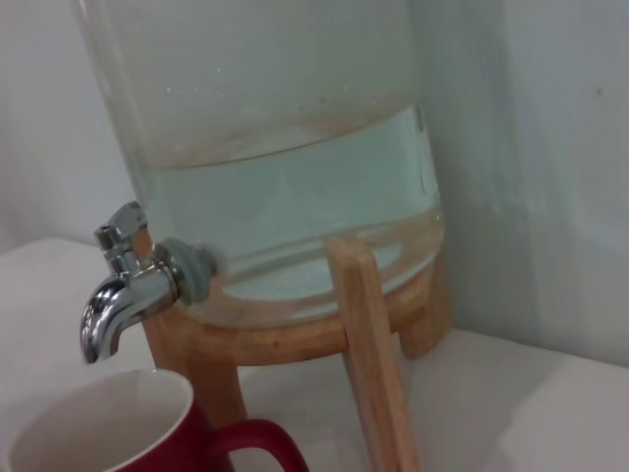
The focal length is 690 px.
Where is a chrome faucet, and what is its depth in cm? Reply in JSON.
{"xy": [121, 301], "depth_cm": 30.2}
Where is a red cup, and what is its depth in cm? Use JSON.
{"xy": [116, 431], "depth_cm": 33.0}
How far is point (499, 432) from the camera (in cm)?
38.2
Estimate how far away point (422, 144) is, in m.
0.336
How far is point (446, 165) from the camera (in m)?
0.448
